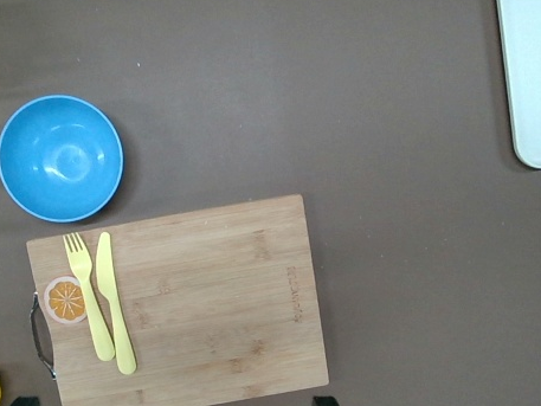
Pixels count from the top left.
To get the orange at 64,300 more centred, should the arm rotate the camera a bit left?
Yes

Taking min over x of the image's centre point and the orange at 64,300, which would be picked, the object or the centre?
The object

